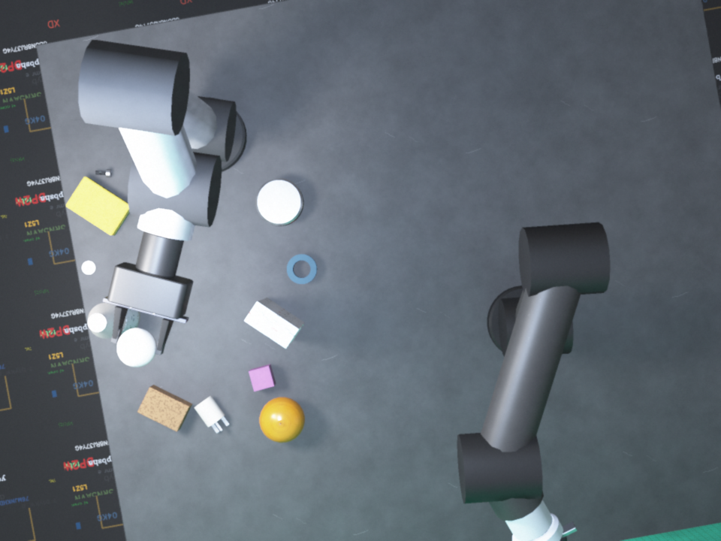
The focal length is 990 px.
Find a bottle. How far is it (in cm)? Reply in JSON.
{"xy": [106, 318], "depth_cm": 163.3}
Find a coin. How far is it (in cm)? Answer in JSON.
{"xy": [88, 267], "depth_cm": 180.7}
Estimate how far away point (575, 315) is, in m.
1.810
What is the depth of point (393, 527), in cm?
181.3
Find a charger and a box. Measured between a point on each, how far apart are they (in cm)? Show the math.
Charger: at (211, 413), depth: about 177.9 cm
Box: at (274, 321), depth: about 163.0 cm
Offset in the image plane: about 21.3 cm
Depth offset = 177.9 - 163.0 = 14.9 cm
Total distance = sqrt(offset in the image plane^2 + depth offset^2) = sqrt(21.3^2 + 14.9^2) = 26.0 cm
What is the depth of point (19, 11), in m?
2.560
